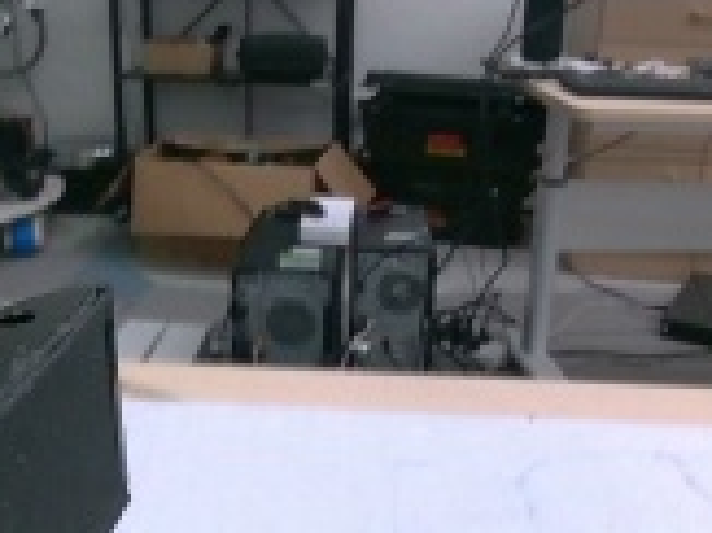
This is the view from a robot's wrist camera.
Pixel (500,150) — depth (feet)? 9.0 ft.
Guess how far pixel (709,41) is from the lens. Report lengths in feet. 8.0 ft.
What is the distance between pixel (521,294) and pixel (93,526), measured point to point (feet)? 7.6 ft.
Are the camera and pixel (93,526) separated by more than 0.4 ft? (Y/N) N.
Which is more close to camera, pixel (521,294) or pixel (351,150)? Pixel (521,294).
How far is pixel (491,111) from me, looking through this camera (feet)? 8.8 ft.
